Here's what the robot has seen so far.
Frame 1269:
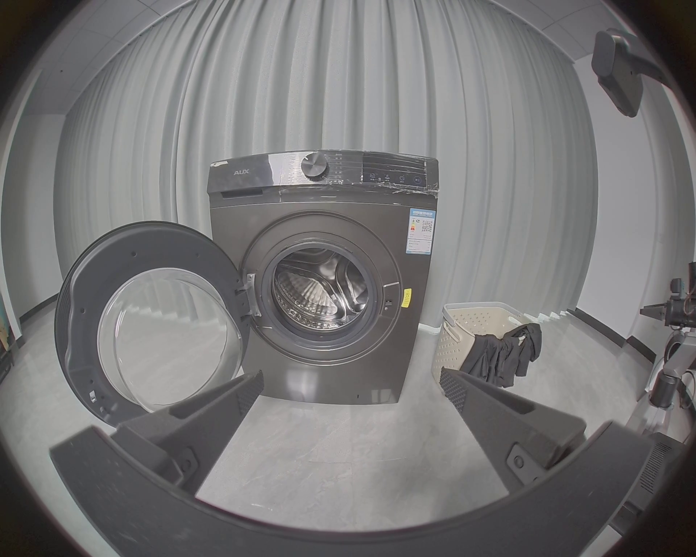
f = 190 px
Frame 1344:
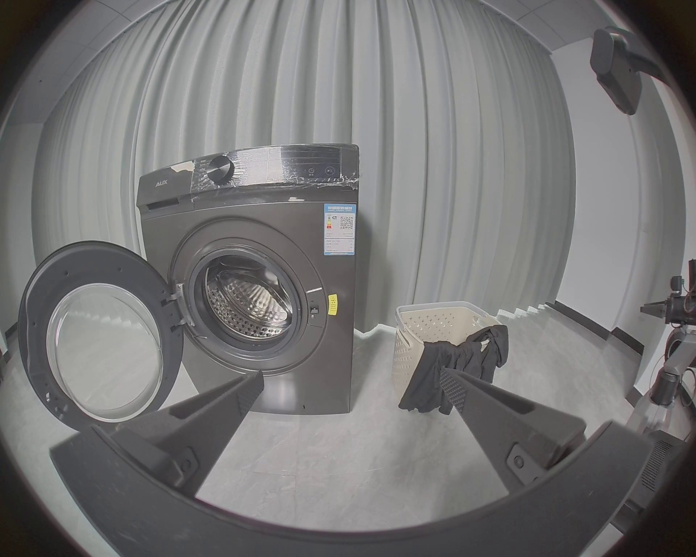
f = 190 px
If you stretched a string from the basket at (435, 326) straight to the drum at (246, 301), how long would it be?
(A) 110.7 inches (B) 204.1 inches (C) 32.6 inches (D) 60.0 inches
C
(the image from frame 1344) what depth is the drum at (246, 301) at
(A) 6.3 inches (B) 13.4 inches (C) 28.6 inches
C
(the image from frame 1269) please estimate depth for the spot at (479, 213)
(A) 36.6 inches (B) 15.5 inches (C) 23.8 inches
A
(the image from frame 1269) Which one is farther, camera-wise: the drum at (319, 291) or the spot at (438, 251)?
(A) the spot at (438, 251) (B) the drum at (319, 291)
A
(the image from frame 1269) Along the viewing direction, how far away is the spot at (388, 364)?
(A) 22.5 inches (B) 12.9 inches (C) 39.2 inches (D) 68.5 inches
A
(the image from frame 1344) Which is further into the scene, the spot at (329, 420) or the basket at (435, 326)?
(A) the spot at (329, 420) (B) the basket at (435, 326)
B
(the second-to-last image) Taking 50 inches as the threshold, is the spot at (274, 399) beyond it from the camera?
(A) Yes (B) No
B
